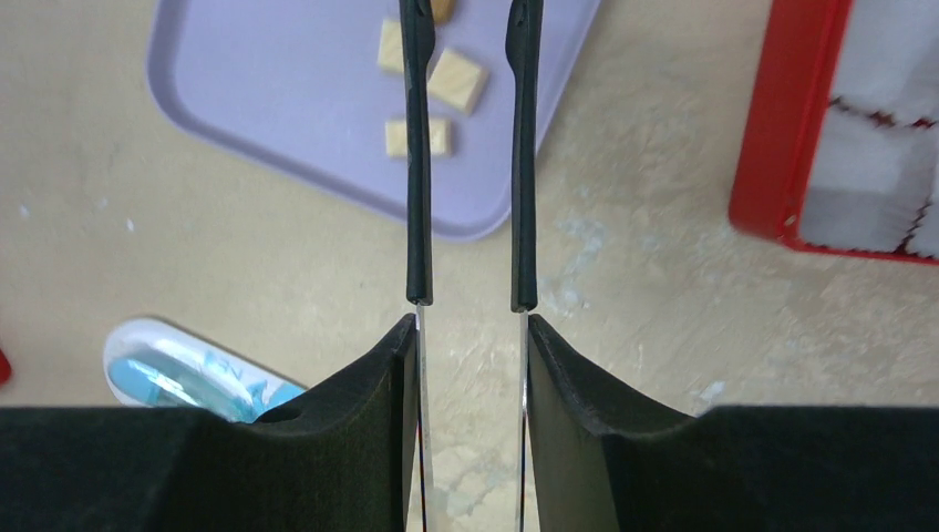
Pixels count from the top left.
Query: If the hand keeps moving straight where it points, how far until the fingertips are level with the lilac plastic tray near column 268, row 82 (centimeters)? Number only.
Result: 17.2
Query: Does the end effector have to travel left to line up with the lilac plastic tray? Return a boolean.
Result: true
